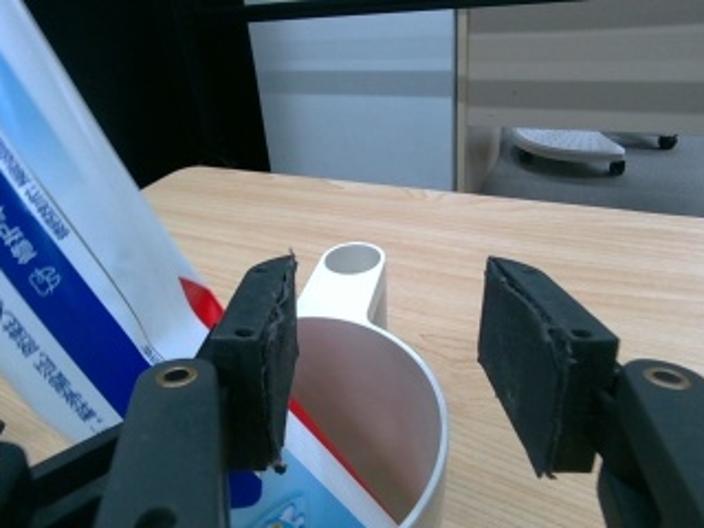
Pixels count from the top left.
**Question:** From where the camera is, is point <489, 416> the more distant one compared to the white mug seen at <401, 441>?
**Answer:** Yes

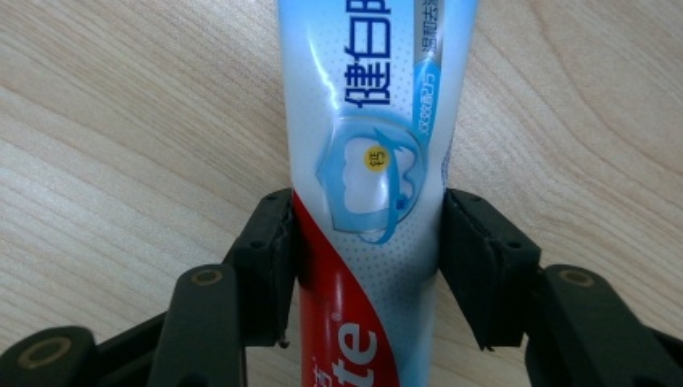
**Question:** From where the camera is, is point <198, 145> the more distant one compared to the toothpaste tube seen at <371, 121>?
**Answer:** Yes

